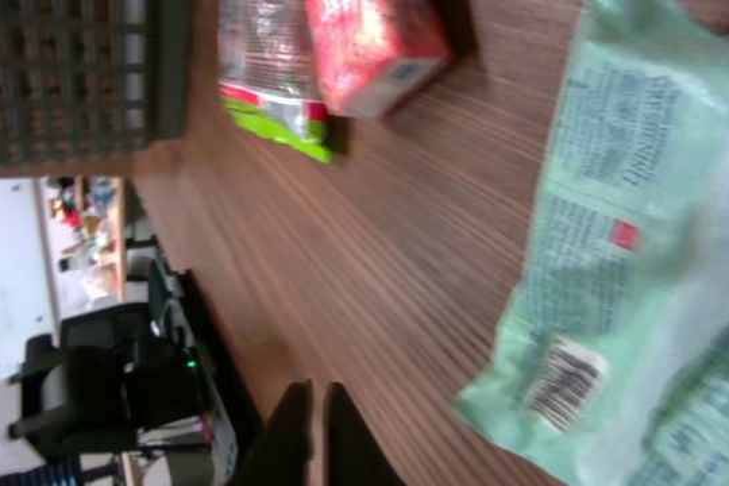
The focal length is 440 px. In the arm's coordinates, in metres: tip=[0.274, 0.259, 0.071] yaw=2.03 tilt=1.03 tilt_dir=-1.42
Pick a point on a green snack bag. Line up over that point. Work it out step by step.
Green snack bag: pixel (610, 393)
Spot straight below the gripper: (510, 339)
Error right in the image ≈ 0.030 m
Error up in the image ≈ -0.003 m
Image right, in the arm's axes = (cos(yaw), sin(yaw)) = (cos(2.03), sin(2.03)) = (-0.443, 0.896)
Image up, in the arm's axes = (-sin(yaw), cos(yaw)) = (-0.896, -0.443)
Move = error right × image right + error up × image up = 0.030 × (-0.443, 0.896) + (-0.003) × (-0.896, -0.443) = (-0.011, 0.028) m
New position = tip + move = (0.274, 0.259) + (-0.011, 0.028) = (0.263, 0.287) m
Distance to move = √((-0.011)² + 0.028²) = 0.030 m
Already lined up (within 0.02 m)? 0.030 ≥ 0.02, so no
